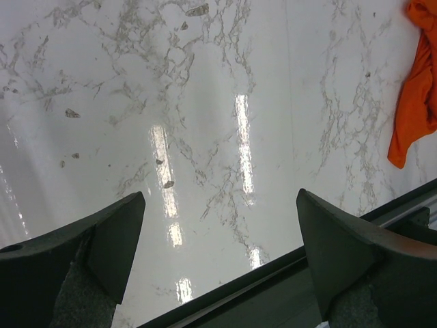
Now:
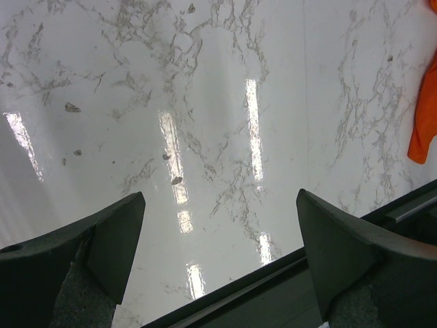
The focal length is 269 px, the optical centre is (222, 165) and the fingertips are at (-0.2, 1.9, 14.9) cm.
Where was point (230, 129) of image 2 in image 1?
[220, 136]
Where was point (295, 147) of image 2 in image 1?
[282, 155]
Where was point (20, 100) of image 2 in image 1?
[23, 105]
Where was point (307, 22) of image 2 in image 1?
[291, 40]
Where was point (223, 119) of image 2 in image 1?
[213, 127]
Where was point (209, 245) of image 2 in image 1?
[199, 248]
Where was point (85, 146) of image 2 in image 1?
[83, 150]
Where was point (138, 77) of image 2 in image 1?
[134, 86]
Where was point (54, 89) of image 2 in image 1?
[56, 95]
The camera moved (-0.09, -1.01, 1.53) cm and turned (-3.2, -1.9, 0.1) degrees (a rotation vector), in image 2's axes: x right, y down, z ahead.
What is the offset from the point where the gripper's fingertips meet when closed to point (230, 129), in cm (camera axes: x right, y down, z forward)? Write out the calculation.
In image 1: (220, 136)
Lens distortion: small
Corrected for the turn = (220, 136) rotated by (3.2, 1.9, -0.1) degrees = (229, 121)
Disparity in y = 121 − 129 = -8 px, too small to triangulate
Depth by eye ≈ 26.7 cm
Right of the camera = (x − centre x) × depth / focal length = (230 − 222) × 26.7 / 269 = 0.8 cm
Down from the camera = (y − centre y) × depth / focal length = (129 − 165) × 26.7 / 269 = -3.6 cm
Offset = (right, down, depth) − fingertips = (0.8, -3.6, 26.7) − (-0.2, 1.9, 14.9) = (1.0, -5.5, 11.8) cm
Between the fingers? no
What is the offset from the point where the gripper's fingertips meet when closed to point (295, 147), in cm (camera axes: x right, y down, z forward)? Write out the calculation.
In image 1: (282, 155)
Lens distortion: small
Corrected for the turn = (282, 155) rotated by (3.2, 1.9, -0.1) degrees = (292, 140)
Disparity in y = 140 − 147 = -7 px, too small to triangulate
Depth by eye ≈ 31.5 cm
Right of the camera ≈ 8.7 cm
Down from the camera ≈ -2.0 cm
Offset = (right, down, depth) − fingertips = (8.7, -2.0, 31.5) − (-0.2, 1.9, 14.9) = (8.9, -3.9, 16.6) cm
Between the fingers? no
